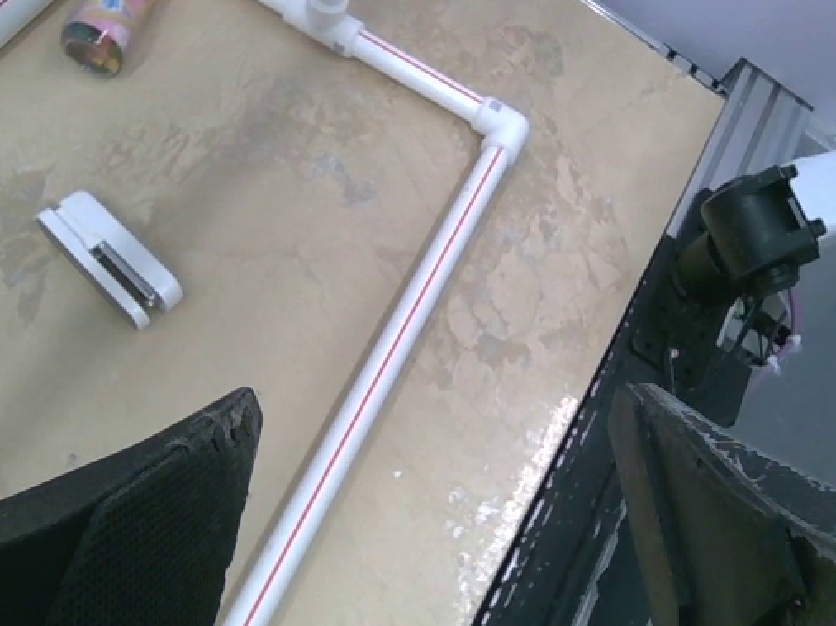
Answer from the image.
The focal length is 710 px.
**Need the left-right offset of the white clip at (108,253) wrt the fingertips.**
left 0.25 meters

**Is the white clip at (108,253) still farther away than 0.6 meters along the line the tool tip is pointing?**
nope

